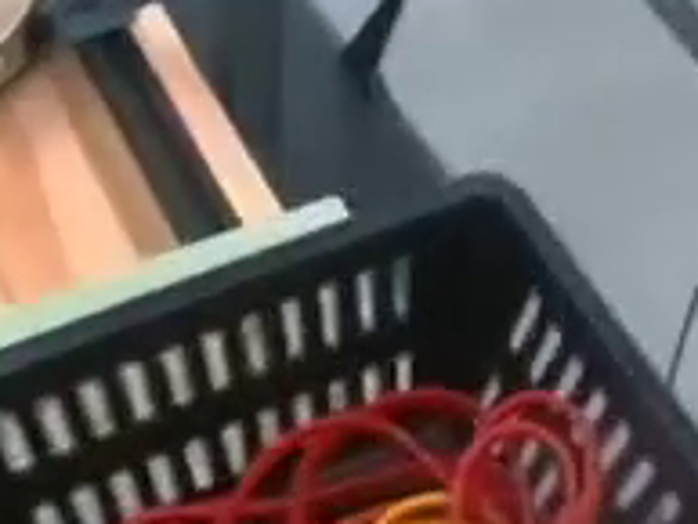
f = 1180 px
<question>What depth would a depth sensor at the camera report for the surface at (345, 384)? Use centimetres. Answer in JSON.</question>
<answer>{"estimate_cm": 20.8}</answer>
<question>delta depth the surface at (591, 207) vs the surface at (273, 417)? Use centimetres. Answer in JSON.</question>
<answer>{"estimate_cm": 139.2}</answer>
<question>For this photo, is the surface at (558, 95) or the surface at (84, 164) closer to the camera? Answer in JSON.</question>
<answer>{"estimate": "surface at (84, 164)"}</answer>
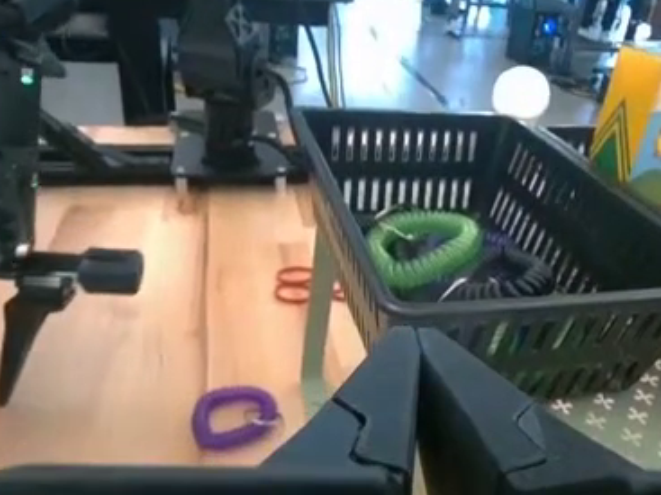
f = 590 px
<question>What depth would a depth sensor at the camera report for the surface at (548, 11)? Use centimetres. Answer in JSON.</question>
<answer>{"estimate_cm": 439.0}</answer>
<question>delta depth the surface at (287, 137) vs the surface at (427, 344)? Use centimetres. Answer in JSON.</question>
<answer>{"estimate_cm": 64.2}</answer>
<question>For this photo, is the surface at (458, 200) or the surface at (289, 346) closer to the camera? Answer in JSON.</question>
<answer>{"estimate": "surface at (458, 200)"}</answer>
